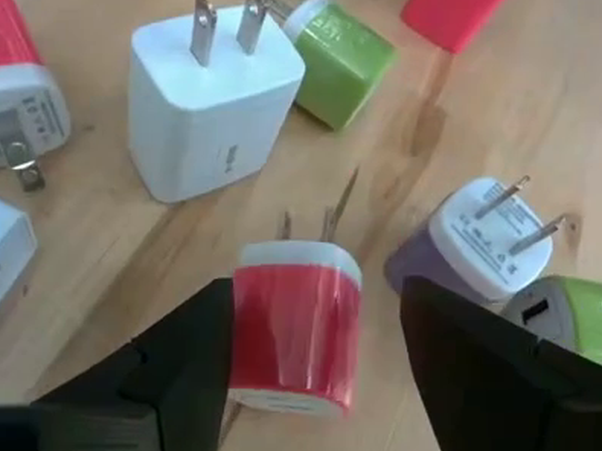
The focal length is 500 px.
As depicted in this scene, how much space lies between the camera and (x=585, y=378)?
0.06m

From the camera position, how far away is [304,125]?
0.17m

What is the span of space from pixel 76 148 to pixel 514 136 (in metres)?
0.17

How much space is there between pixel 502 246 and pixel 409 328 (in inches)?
1.71

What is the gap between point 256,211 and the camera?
15.3cm

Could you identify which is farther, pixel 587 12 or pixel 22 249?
pixel 587 12

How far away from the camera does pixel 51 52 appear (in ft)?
0.51

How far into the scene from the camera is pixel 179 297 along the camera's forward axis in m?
0.13

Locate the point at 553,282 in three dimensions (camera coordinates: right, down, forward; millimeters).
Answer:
(72, 16, 144)

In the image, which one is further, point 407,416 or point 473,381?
point 407,416

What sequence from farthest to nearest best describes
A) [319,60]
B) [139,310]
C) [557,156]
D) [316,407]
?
[557,156]
[319,60]
[139,310]
[316,407]

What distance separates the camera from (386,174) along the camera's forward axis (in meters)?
0.17

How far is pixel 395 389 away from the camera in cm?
14.1

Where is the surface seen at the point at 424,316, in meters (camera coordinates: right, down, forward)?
(0.023, 0.017, 0.093)

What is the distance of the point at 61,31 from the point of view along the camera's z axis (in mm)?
160

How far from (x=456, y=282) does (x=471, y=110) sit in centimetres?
9.9

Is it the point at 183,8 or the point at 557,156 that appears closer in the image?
the point at 183,8

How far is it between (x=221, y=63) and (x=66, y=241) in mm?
63

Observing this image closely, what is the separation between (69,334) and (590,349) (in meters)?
0.13

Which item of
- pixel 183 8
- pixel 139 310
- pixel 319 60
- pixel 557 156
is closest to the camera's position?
pixel 139 310

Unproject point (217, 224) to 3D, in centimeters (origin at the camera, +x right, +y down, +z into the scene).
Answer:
(-2.5, 0.0, 14.7)

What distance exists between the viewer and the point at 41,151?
0.14 metres
